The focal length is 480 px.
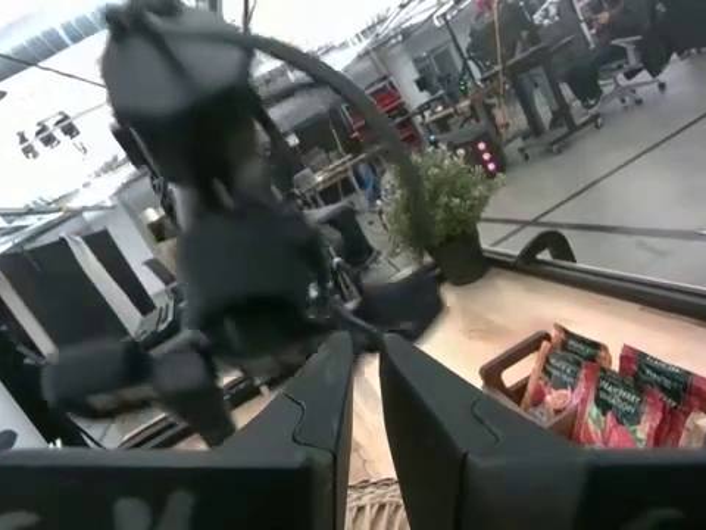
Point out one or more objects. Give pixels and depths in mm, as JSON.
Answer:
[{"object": "brown wooden tray", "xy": [518, 358], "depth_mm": 419}]

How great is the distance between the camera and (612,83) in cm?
421.9

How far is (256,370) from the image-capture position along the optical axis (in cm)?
23.3

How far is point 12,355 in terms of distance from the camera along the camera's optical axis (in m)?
0.67

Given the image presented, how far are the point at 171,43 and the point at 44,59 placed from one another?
424.4 centimetres

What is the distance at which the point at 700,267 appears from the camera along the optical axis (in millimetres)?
2038

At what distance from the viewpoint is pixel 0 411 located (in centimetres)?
327.9

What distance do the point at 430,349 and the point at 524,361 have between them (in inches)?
7.82

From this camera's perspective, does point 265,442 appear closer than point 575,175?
Yes

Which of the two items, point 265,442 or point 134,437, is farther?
point 134,437

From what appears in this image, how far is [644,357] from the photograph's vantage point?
1.051ft

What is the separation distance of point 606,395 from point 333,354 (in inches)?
11.88

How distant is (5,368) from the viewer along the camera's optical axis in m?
0.66

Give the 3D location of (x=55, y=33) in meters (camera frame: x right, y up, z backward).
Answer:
(-2.223, 1.730, -3.403)

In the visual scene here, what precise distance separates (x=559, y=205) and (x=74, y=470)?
142.26 inches

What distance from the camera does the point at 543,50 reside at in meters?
4.19

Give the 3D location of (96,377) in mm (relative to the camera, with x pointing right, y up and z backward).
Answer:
(-113, -49, -201)
